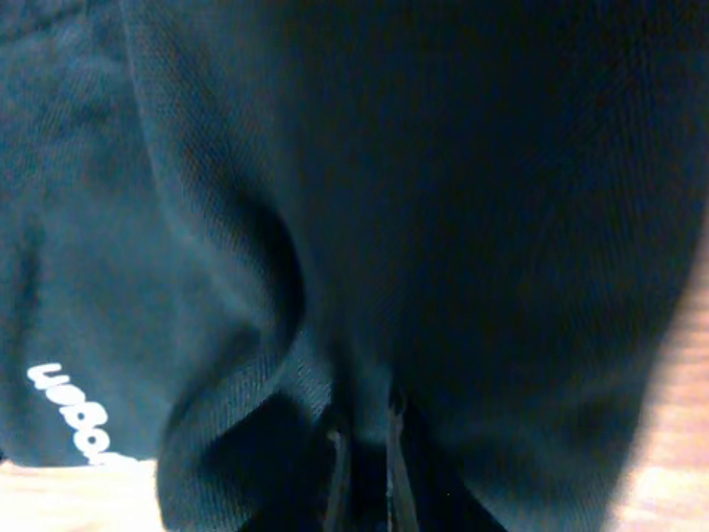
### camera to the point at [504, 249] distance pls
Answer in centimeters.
10.7 cm.

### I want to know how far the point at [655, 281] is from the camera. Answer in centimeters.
10.6 cm.

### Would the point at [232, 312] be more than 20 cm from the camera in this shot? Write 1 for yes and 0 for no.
0

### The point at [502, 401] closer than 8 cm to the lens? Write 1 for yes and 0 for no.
0

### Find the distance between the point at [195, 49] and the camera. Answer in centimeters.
9.8 cm.

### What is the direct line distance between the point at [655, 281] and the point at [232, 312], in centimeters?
10.0 cm.

